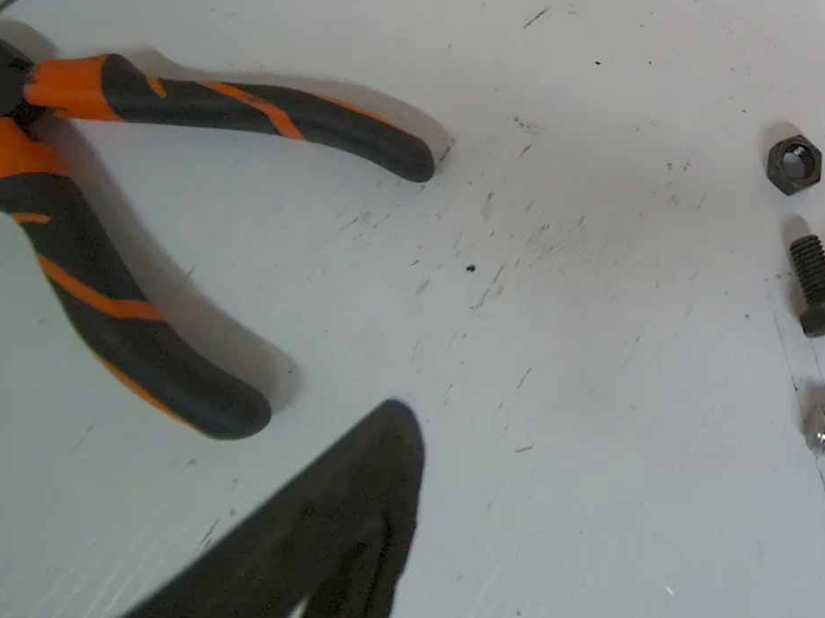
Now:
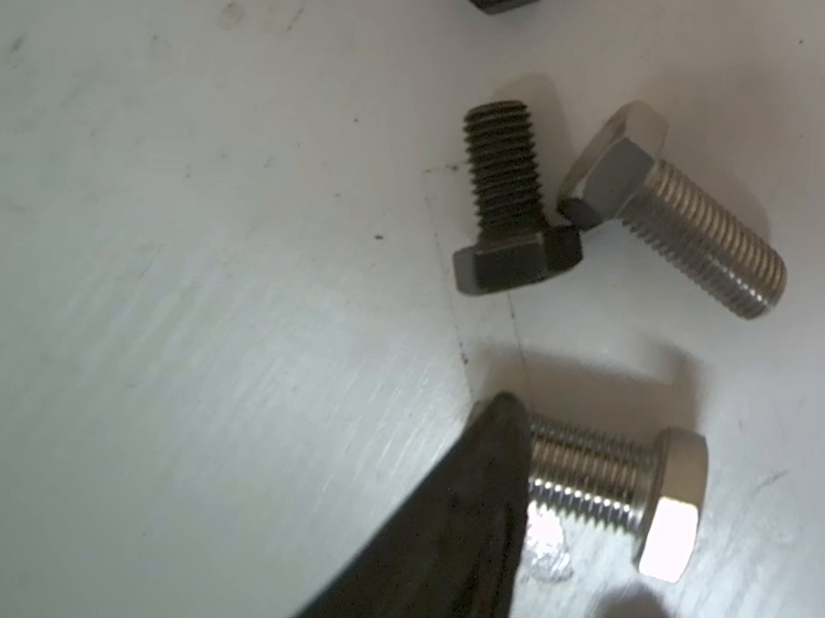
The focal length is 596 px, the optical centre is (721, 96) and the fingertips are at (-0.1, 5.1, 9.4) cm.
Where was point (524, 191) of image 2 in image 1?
out of view
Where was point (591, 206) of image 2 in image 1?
out of view
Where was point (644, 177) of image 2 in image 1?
out of view
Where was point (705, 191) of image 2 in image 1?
out of view
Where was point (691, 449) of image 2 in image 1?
out of view
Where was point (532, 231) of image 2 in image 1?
out of view
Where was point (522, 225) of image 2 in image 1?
out of view
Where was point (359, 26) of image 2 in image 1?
[730, 204]
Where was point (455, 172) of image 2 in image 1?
[780, 279]
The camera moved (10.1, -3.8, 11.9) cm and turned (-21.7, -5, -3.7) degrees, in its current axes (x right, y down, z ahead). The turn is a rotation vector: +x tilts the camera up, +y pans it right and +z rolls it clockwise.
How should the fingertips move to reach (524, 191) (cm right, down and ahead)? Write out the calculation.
Same point in image 1: out of view, so can't triangulate
Estimated depth ≈ 11.9 cm
Right of the camera = (x − centre x) × depth ÷ focal length = (524 − 721) × 11.9 ÷ 596 = -3.9 cm
Down from the camera = (y − centre y) × depth ÷ focal length = (191 − 96) × 11.9 ÷ 596 = 1.9 cm
From the fingertips = (right, down, depth) − fingertips = (-3.9, 1.9, 11.9) − (-0.1, 5.1, 9.4) = (-3.8, -3.2, 2.5) cm
Between the fingers? no
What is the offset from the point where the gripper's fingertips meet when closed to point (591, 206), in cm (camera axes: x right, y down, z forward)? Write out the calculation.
Same point in image 1: out of view, so can't triangulate
Estimated depth ≈ 11.1 cm
Right of the camera ≈ -2.4 cm
Down from the camera ≈ 1.9 cm
From the fingertips = (right, down, depth) − fingertips = (-2.4, 1.9, 11.1) − (-0.1, 5.1, 9.4) = (-2.3, -3.2, 1.7) cm
Between the fingers? no
